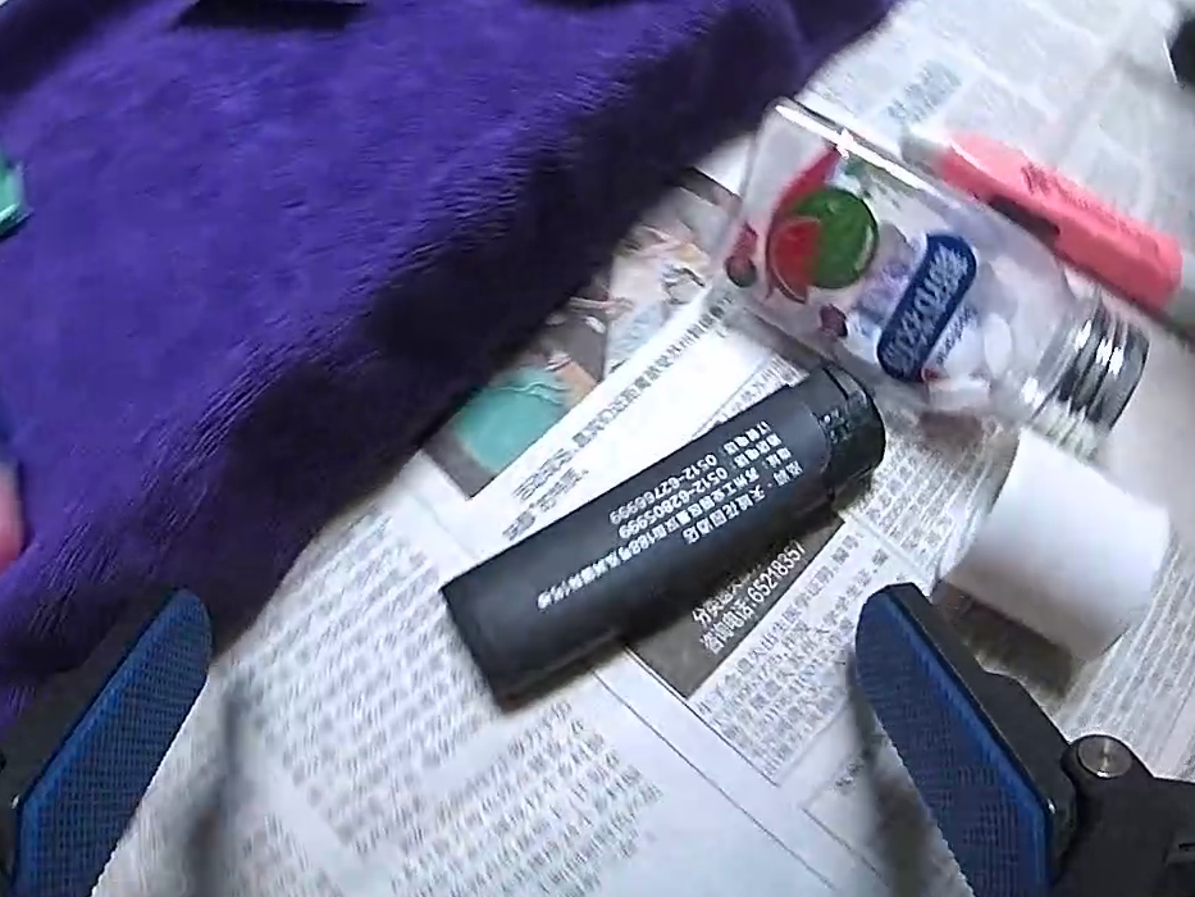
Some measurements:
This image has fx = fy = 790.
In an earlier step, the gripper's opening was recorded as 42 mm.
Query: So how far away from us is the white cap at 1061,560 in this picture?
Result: approximately 3.7 in
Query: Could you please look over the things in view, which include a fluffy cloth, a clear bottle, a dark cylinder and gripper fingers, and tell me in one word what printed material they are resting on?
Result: Newspaper
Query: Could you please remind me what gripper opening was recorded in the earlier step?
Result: The recorded gripper opening was 42 mm.
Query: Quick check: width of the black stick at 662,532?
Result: approximately 0.9 in
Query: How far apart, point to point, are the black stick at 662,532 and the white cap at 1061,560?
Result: approximately 2.5 in
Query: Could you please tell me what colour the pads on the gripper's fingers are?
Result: Dark blue
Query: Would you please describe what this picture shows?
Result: A gripper is reaching over newspaper toward a black cylinder with white printing, beside a clear bottle with fruit pictures, a white cylindrical object, a pink marker-like object and a fluffy purple cloth.
